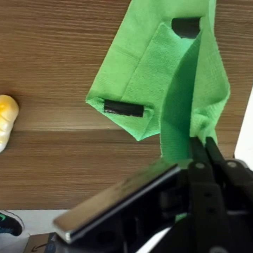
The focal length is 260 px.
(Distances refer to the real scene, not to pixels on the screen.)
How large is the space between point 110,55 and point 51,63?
7.0 cm

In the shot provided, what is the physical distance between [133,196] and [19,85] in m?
0.276

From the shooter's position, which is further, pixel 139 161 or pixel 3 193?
pixel 3 193

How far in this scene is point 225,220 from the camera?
8.1cm

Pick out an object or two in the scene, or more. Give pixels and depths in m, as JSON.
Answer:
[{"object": "cloth", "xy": [139, 76], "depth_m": 0.310}]

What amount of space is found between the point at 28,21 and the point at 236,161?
0.854 ft

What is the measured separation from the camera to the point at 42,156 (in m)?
0.396

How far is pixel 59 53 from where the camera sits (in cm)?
30.7

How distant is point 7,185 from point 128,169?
0.194 m

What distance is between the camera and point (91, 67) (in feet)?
1.028

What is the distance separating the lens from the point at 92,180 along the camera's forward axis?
1.357ft

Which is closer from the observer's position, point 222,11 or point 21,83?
point 222,11

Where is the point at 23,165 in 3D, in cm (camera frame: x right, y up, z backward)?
(-15.2, -5.8, -40.8)

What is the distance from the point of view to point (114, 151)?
379 millimetres

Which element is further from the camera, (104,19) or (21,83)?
(21,83)

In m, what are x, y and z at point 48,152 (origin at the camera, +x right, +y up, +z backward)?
(-0.111, -0.037, -0.390)

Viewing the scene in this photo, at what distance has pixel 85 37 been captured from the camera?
29.5 centimetres

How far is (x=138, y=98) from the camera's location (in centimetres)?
32.6
